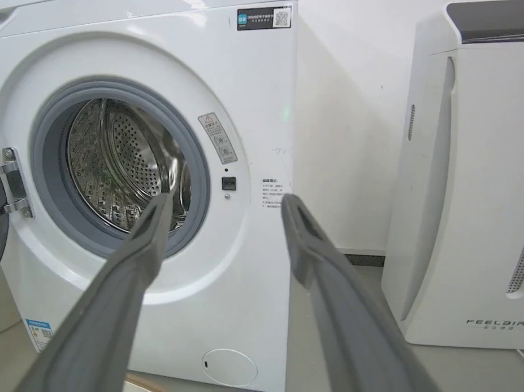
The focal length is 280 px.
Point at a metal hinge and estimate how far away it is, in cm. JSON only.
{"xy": [8, 170], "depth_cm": 49.7}
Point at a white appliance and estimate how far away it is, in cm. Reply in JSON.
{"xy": [483, 285], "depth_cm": 55.6}
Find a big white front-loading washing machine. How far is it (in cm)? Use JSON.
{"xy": [118, 86], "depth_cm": 42.2}
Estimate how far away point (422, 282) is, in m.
0.606
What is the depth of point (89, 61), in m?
0.422
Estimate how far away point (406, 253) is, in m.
0.659
